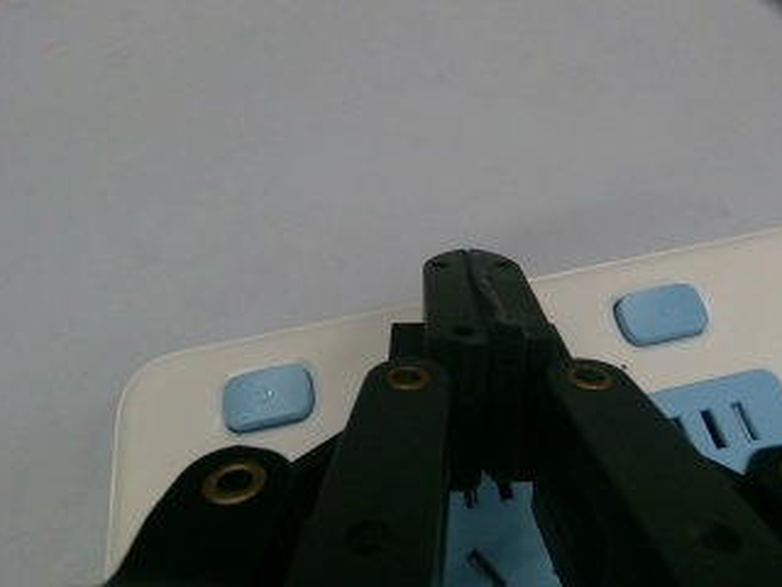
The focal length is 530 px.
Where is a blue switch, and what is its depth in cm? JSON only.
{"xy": [658, 314], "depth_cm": 11.1}
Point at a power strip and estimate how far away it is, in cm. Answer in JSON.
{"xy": [766, 319], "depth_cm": 11.1}
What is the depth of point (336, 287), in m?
0.155
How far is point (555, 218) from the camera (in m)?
0.162
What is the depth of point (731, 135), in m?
0.173
